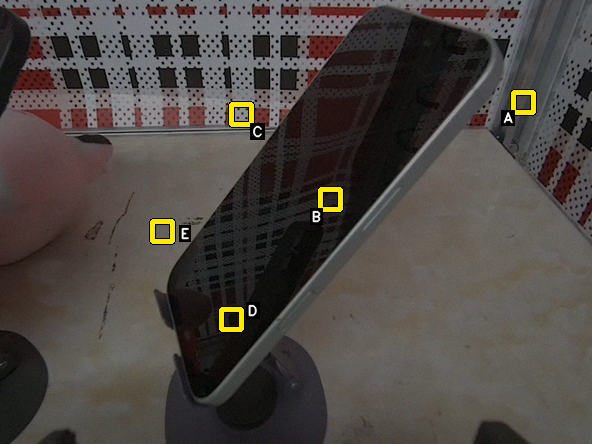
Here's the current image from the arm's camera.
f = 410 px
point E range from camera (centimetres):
31.1
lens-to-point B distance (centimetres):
13.7
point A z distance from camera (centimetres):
45.5
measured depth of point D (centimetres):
14.8
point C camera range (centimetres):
48.9
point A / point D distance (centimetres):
43.6
